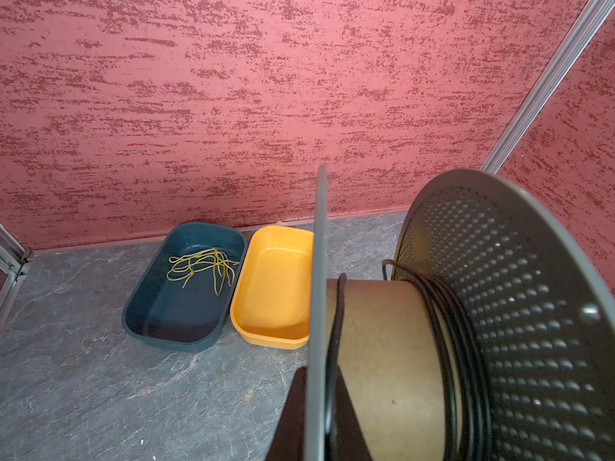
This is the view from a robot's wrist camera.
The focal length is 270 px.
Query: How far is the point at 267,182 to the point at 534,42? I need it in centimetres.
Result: Looks like 64.9 cm.
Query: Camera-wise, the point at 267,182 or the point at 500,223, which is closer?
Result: That would be the point at 500,223.
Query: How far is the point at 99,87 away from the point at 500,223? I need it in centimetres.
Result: About 54.9 cm, straight-line.
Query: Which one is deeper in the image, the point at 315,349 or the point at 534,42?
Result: It's the point at 534,42.
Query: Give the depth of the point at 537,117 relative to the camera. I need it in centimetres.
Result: Estimated at 67.3 cm.
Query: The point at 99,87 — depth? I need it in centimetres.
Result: I'd estimate 42.5 cm.
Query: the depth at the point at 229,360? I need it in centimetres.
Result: Maybe 49.5 cm.
